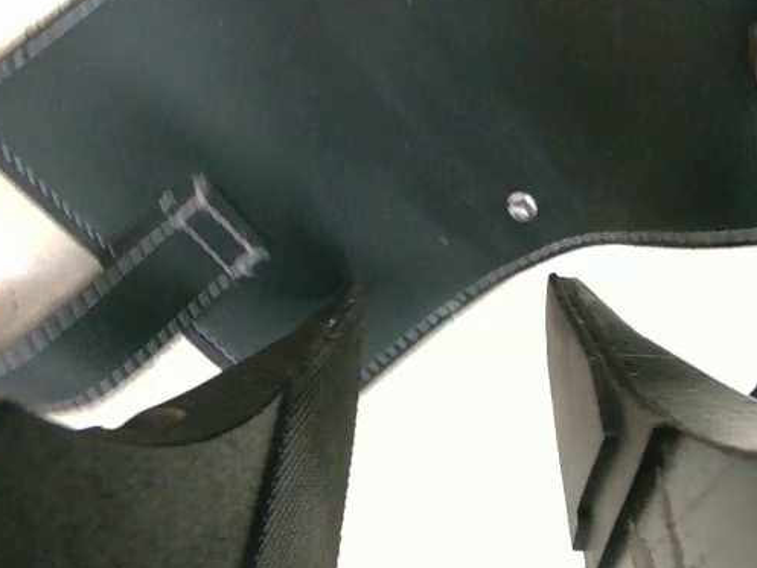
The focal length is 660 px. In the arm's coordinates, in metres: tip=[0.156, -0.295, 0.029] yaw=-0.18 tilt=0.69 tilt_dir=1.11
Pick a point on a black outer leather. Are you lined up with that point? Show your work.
Black outer leather: at (433, 63)
Spot straight below the gripper: (464, 294)
Error right in the image: about -0.009 m
Error up in the image: about 0.051 m
Image right, in the arm's axes = (cos(yaw), sin(yaw)) = (cos(-0.18), sin(-0.18)) = (0.984, -0.179)
Image up, in the arm's axes = (-sin(yaw), cos(yaw)) = (0.179, 0.984)
Move = error right * image right + error up * image up = -0.009 * (0.984, -0.179) + 0.051 * (0.179, 0.984) = (0.000, 0.052) m
New position = tip + move = (0.156, -0.295) + (0.000, 0.052) = (0.156, -0.243) m
Length of the move = sqrt(0.000^2 + 0.052^2) = 0.052 m
Lined up (within 0.02 m)? 0.052 >= 0.02, so no
